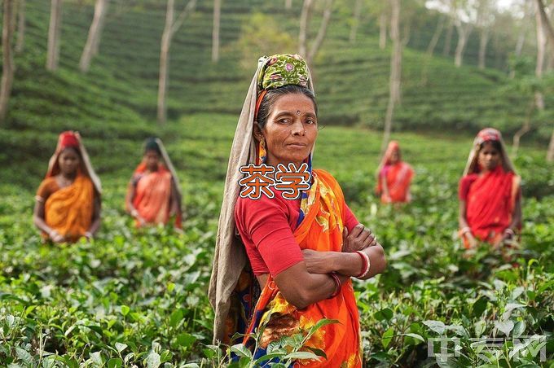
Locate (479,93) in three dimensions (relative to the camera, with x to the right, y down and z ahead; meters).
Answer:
(11.47, -5.15, 30.77)

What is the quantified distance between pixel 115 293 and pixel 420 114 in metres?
26.4

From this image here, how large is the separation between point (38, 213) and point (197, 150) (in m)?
14.0

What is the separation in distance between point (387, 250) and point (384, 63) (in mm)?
30318

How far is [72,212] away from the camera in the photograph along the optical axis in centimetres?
486

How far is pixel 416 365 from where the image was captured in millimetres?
1994

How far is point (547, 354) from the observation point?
5.56 ft

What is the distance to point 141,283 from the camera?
3.18 meters

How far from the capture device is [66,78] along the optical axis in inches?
803

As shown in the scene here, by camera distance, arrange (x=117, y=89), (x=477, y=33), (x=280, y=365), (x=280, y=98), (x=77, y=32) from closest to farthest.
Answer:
1. (x=280, y=365)
2. (x=280, y=98)
3. (x=117, y=89)
4. (x=77, y=32)
5. (x=477, y=33)

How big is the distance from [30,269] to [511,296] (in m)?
3.05

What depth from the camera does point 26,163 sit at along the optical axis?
14016mm

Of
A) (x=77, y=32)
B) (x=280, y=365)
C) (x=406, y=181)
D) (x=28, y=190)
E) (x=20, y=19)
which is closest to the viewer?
(x=280, y=365)

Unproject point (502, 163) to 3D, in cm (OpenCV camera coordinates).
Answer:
(181, -17, 436)

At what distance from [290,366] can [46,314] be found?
109 cm

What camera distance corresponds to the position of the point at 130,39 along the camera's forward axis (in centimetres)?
3356

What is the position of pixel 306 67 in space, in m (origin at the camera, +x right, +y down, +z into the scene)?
(0.10, -0.39, 1.83)

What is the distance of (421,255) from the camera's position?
3826mm

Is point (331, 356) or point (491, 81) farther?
point (491, 81)

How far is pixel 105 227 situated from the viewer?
619 centimetres

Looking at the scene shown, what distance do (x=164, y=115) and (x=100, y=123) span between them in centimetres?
518

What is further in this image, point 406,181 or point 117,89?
point 117,89
